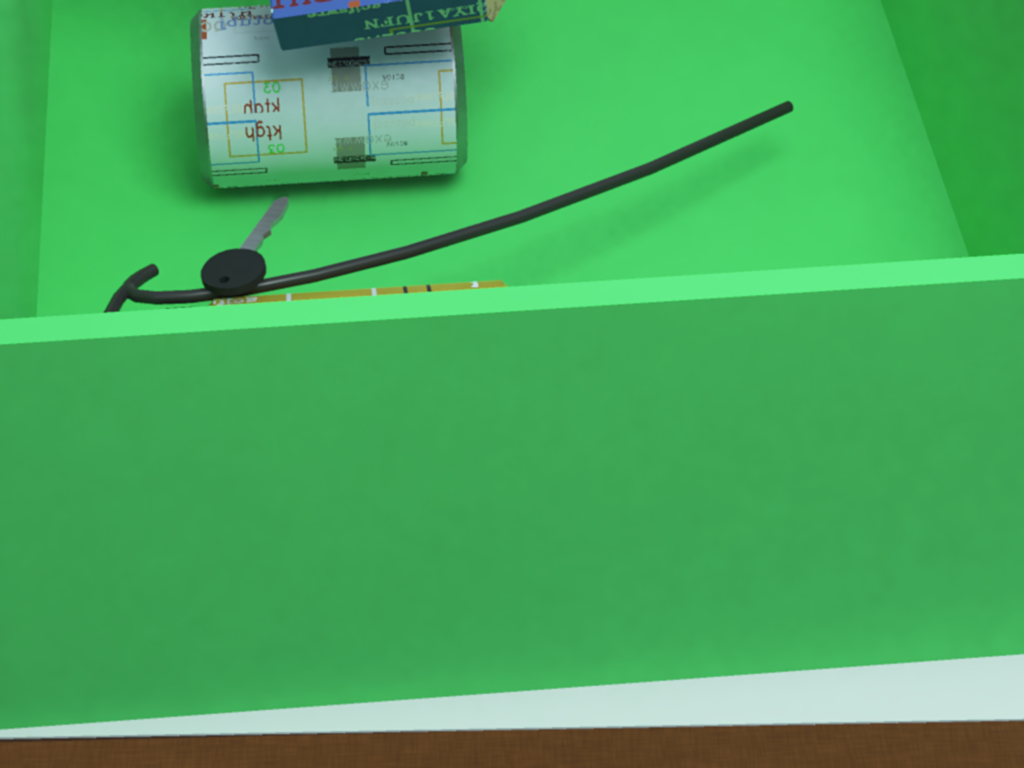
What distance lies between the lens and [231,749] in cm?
183.7

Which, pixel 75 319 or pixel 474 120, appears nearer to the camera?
pixel 75 319

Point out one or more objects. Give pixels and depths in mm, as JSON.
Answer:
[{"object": "key", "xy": [245, 260], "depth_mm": 1058}]

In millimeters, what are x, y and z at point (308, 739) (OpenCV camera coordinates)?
(-131, 229, 1843)

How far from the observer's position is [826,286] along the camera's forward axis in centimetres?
88.4

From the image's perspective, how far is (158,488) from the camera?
0.910 metres

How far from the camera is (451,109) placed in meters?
1.158

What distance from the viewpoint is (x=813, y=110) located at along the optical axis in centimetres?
124.0

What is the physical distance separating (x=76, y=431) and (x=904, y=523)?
275mm

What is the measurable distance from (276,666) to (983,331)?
0.863 feet

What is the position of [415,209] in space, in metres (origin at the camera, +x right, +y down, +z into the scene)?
(-0.040, -0.073, 1.189)

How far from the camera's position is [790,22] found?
1.292m

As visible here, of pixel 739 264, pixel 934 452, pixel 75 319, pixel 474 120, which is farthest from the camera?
pixel 474 120

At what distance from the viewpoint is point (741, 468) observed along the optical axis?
3.044 feet

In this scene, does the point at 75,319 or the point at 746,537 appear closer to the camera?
the point at 75,319

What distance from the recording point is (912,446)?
929 mm

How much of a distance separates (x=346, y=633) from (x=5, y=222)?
211mm

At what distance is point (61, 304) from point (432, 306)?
1.012 feet
